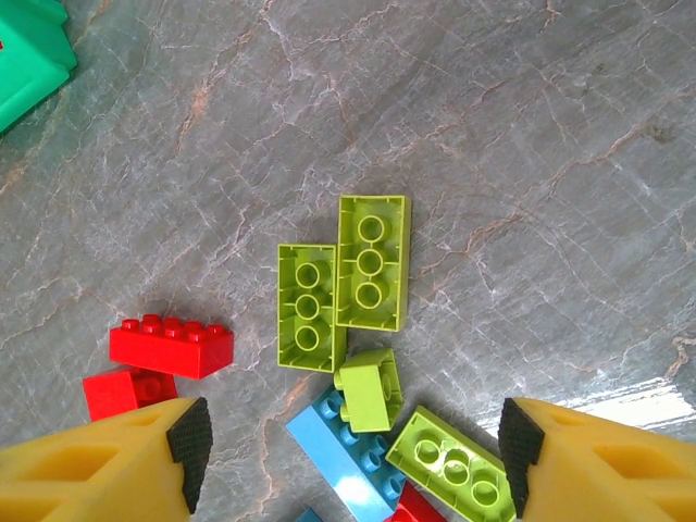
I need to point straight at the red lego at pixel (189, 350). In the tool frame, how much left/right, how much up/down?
Left: 8.8 cm, down: 7.2 cm
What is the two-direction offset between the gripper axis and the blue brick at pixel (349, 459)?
Left: 0.2 cm, down: 10.3 cm
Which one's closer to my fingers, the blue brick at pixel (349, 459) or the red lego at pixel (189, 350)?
The blue brick
